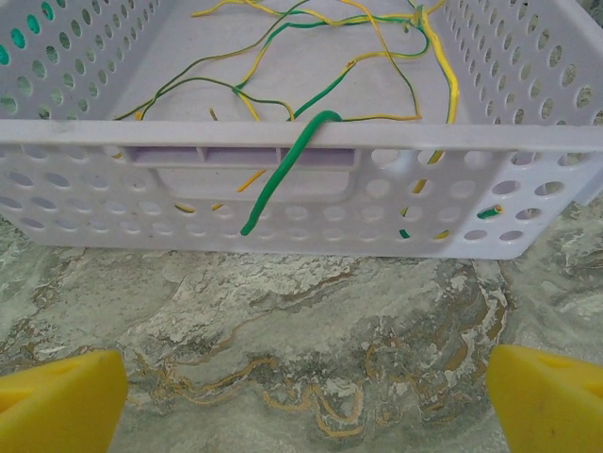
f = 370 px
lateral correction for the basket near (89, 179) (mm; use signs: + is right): -78
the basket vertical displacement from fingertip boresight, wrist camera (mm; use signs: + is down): -31
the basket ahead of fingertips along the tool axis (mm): 57
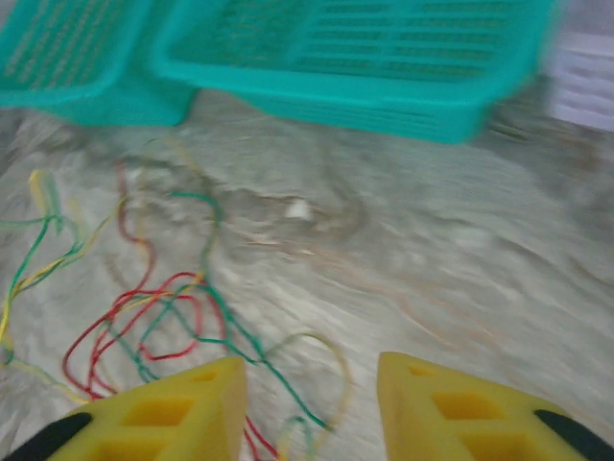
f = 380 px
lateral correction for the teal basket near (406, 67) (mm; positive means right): 80
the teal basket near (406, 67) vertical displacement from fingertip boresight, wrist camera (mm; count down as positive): -63
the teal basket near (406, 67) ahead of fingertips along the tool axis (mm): 265
